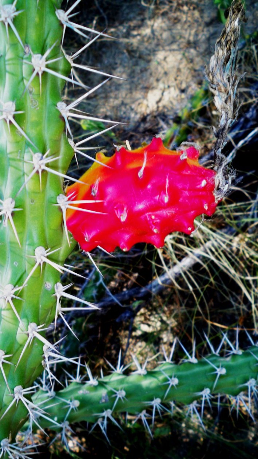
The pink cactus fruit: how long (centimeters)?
5.2 cm
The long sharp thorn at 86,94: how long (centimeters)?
1.8 cm
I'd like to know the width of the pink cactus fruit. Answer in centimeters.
3.4 cm
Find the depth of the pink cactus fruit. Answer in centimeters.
20.3 cm
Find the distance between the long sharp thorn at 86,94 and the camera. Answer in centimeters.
21.1 cm
